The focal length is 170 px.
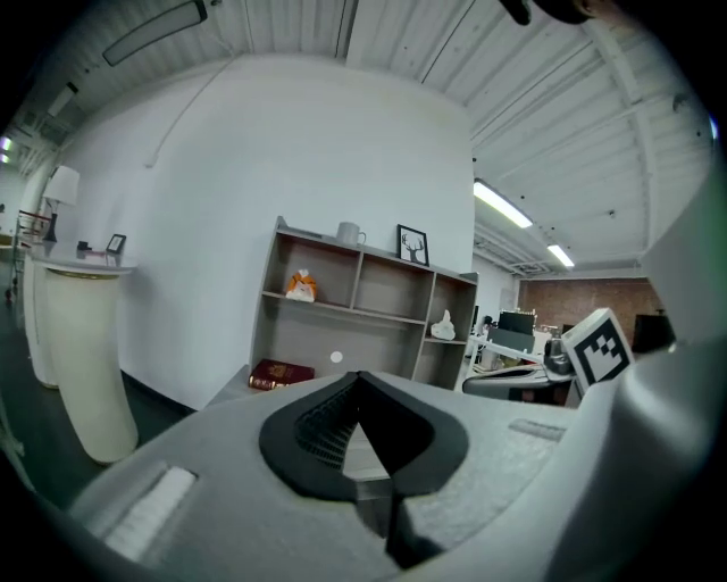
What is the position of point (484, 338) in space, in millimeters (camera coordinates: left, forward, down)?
(-2145, 2597, 862)

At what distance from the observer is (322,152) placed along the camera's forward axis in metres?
0.685

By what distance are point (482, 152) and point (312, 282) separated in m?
2.357

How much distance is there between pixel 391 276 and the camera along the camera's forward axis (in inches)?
29.79

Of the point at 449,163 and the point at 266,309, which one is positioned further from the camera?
the point at 449,163

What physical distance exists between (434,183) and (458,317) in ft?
2.409

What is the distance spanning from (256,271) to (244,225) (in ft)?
0.675

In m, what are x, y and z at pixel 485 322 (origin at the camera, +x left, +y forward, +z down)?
(-3.432, 4.159, 0.921)

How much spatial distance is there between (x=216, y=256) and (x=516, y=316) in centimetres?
344.2

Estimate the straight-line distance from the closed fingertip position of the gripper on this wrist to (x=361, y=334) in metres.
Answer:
0.637

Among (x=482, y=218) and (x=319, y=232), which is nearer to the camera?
(x=319, y=232)

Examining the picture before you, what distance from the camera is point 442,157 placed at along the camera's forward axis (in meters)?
0.842

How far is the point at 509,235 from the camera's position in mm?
2954

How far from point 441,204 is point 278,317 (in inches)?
38.54

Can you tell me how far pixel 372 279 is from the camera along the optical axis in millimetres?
737

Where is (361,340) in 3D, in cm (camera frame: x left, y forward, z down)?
(0.4, 73.0, 22.3)

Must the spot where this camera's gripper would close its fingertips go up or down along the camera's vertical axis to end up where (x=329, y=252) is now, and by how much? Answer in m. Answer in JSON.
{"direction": "up", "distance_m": 0.206}

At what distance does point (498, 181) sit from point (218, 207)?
2.961 meters

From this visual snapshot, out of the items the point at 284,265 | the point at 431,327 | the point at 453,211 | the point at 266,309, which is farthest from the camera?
the point at 453,211

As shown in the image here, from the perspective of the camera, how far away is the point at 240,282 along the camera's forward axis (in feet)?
2.022

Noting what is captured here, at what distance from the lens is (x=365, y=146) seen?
2.401 feet

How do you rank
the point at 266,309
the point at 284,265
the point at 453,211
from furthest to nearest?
the point at 453,211 > the point at 284,265 > the point at 266,309

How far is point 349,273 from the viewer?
71.8 centimetres

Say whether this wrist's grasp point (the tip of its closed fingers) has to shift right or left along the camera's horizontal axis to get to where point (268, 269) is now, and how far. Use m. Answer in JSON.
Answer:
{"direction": "left", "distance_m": 0.326}

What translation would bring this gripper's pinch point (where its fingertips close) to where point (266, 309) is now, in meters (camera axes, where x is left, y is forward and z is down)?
(0.369, 0.481, 0.023)

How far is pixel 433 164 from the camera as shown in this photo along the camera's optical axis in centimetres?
82.4
